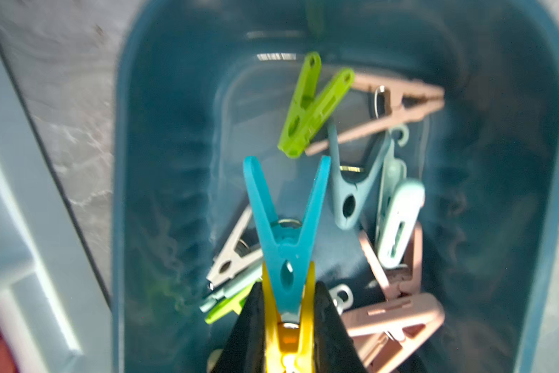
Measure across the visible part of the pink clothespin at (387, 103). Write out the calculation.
True size ≈ 2.6 cm
Opposite edges: (379, 76), (394, 125)
Size in the image = sqrt((394 - 379)^2 + (125 - 76)^2) = 51 px
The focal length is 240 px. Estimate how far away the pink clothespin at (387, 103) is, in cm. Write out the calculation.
Depth = focal length * true size / size in the image = 240 * 2.6 / 51 = 12.2 cm
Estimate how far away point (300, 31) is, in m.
0.128
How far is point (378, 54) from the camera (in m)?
0.132
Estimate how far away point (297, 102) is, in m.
0.138
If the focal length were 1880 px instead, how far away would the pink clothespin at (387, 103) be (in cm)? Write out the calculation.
Depth = focal length * true size / size in the image = 1880 * 2.6 / 51 = 95.8 cm
